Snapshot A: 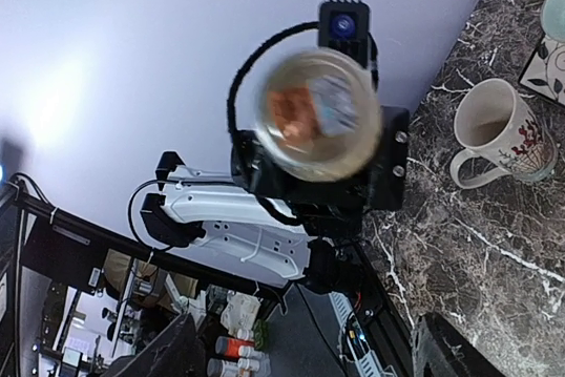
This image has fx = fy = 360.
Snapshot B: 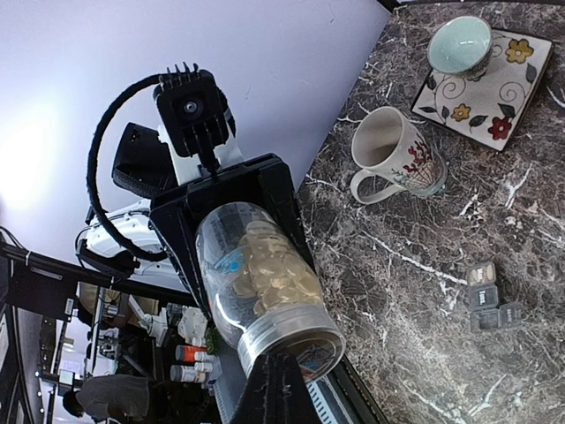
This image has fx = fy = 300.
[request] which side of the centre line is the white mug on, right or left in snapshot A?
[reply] Right
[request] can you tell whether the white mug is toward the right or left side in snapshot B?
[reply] Right
